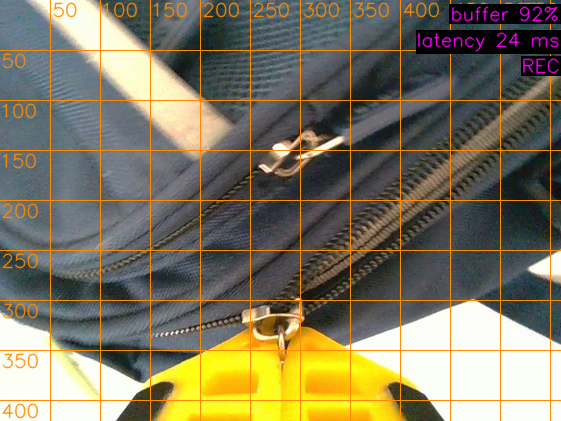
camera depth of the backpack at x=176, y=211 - 0.08 metres
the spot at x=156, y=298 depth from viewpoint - 0.09 metres
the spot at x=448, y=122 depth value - 0.08 metres
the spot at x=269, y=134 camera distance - 0.07 metres
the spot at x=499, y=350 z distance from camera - 0.16 metres
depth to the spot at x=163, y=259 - 0.08 metres
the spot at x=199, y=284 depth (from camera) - 0.09 metres
